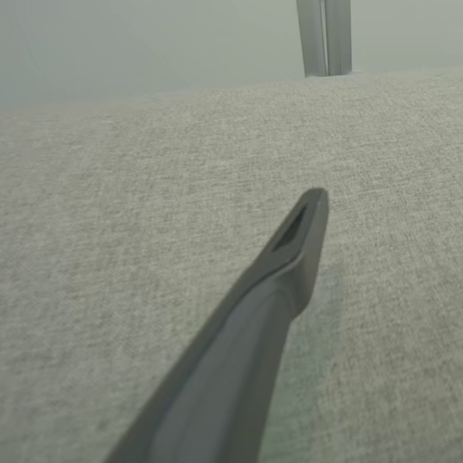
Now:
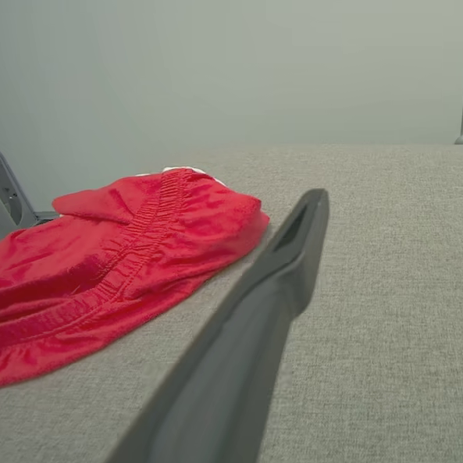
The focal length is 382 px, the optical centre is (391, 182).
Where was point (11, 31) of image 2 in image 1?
out of view
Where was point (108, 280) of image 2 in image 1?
out of view
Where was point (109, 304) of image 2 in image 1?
out of view
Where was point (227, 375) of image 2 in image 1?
on the gripper
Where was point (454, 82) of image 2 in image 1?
out of view
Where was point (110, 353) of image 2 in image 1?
out of view
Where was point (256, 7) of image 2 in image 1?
out of view
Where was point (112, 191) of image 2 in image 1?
out of view
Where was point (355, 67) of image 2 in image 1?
out of view
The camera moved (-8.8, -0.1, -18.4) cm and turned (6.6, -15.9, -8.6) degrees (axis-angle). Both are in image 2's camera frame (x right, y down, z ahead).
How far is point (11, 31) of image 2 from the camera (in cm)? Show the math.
In image 1: out of view, so can't triangulate
Depth by eye ≈ 65.1 cm
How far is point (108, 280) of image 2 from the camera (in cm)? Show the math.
In image 1: out of view, so can't triangulate
Depth by eye ≈ 23.9 cm
